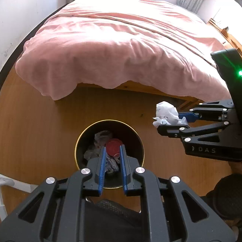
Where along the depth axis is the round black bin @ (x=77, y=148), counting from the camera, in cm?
35.4 cm
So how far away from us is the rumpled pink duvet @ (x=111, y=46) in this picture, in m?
0.284 m
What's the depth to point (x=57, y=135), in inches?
22.4 in
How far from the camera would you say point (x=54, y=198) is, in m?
0.051 m
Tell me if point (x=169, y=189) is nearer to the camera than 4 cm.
no
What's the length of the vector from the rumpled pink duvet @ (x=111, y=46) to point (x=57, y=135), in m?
0.530 m
